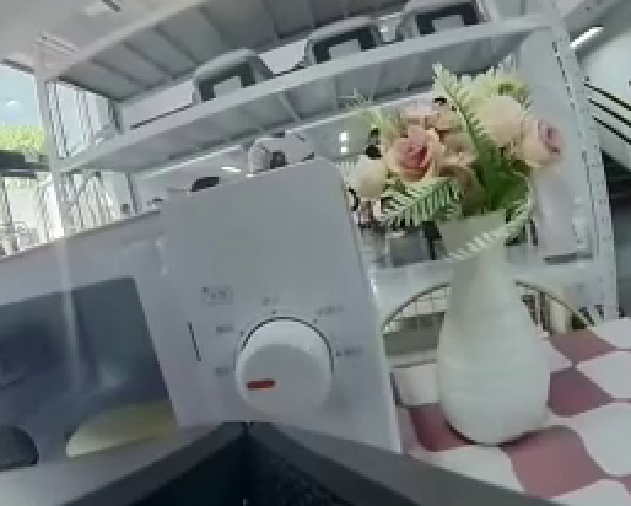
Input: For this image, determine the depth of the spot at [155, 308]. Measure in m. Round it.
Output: 0.2 m
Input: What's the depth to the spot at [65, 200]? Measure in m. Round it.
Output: 1.3 m
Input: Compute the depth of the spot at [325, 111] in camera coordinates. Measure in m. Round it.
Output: 1.7 m
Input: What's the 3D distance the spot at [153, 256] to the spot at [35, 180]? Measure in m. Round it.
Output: 5.3 m
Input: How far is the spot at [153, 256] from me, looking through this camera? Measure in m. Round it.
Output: 0.2 m
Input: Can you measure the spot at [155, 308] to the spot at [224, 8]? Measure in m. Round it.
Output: 1.5 m
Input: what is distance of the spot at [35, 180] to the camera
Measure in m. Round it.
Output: 4.0 m
